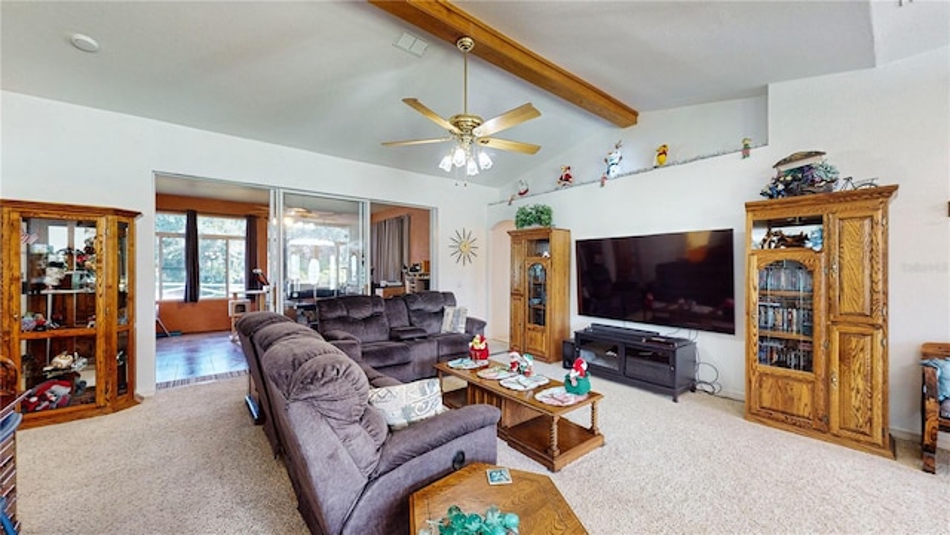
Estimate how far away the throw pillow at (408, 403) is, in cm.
188.2
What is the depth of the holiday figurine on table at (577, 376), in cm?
271.9
